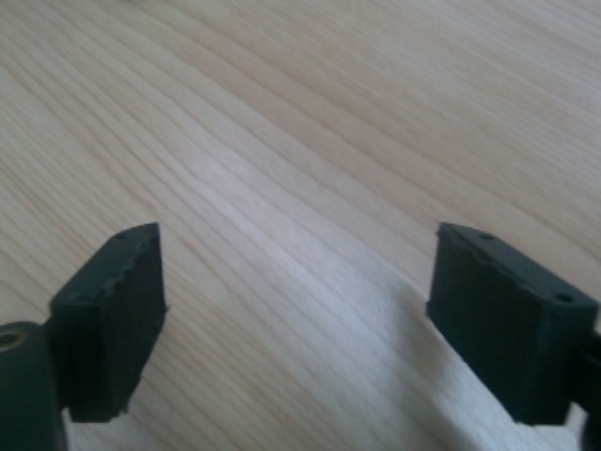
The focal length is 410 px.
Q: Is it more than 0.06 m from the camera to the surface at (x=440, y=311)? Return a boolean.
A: True
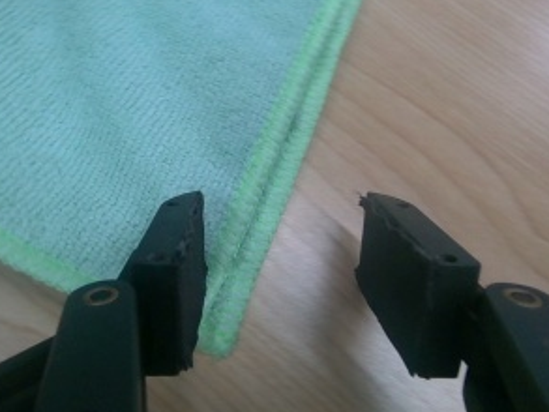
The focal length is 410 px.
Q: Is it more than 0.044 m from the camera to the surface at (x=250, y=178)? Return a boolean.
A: True
